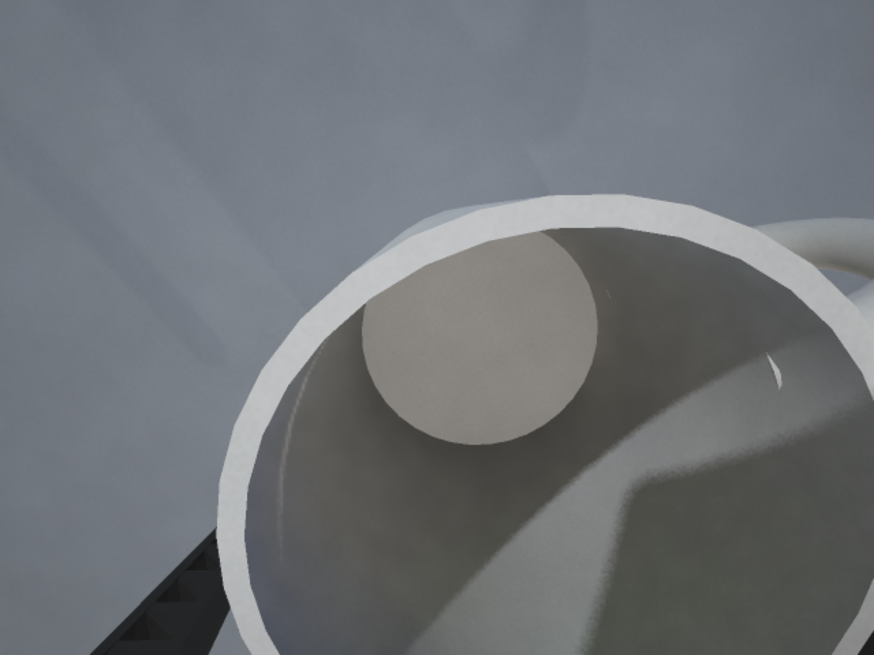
How far across, left or right, is the mug from the jaws? right 2.8 cm
Should the arm shift up or down, in the image from its camera, to be aimed at the surface at 418,133? up
Is the surface at 485,52 beyond where the jaws end up after a 3 cm advance along their pointing direction? (yes/no) no
To center the gripper on the surface at 418,133, go left or right? left
What's the z-distance of the mug from the camera? 13.7 cm
What planar nudge makes the fingers point straight at the surface at 485,52? right 0.4 cm, up 11.6 cm
Needed: the hand-frame displacement taking the fingertips to the surface at 839,92. right 10.4 cm, up 10.6 cm, forward 1.8 cm
